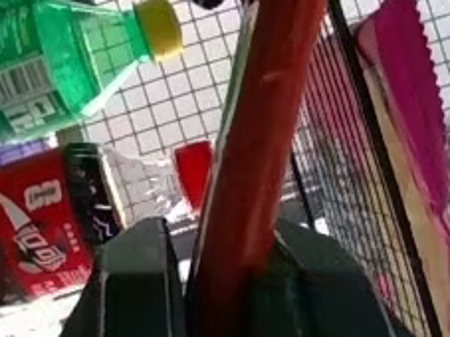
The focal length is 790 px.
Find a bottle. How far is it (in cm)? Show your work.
Pixel: (8, 238)
Edges: (18, 161), (58, 292)
Apparent span = sqrt((58 - 18)**2 + (292 - 161)**2) = 137 px
Actual span ~ 5.7 cm
Distance = focal length * actual span / apparent span = 790 * 5.7 / 137 = 32.9 cm
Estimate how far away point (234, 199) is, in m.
0.079
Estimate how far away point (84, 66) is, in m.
0.370
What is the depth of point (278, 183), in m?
0.079
